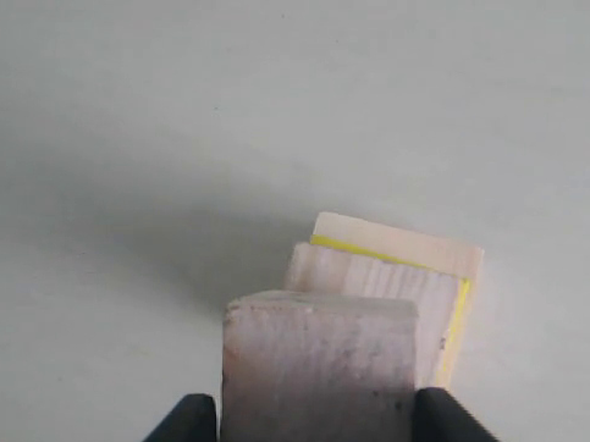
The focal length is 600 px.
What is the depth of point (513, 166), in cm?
34.4
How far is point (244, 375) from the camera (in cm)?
11.2
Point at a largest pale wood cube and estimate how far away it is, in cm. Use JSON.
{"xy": [318, 366], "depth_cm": 11.0}
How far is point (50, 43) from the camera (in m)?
0.417
